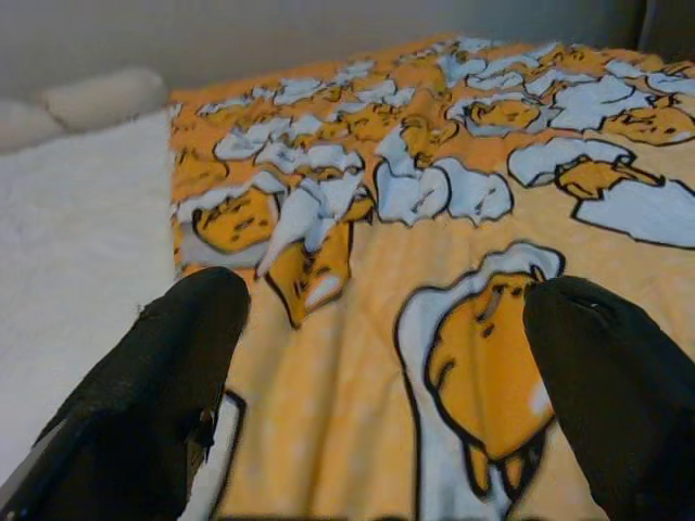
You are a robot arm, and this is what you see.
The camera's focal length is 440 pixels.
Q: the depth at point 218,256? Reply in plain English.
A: The estimated depth of point 218,256 from the camera is 19.4 inches.
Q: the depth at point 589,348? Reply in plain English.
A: The estimated depth of point 589,348 from the camera is 3.0 inches.
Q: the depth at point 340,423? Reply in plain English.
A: The estimated depth of point 340,423 from the camera is 11.1 inches.
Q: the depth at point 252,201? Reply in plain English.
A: The estimated depth of point 252,201 from the camera is 22.3 inches.
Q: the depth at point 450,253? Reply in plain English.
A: The estimated depth of point 450,253 from the camera is 16.0 inches.
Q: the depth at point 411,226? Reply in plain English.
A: The estimated depth of point 411,226 from the camera is 17.9 inches.
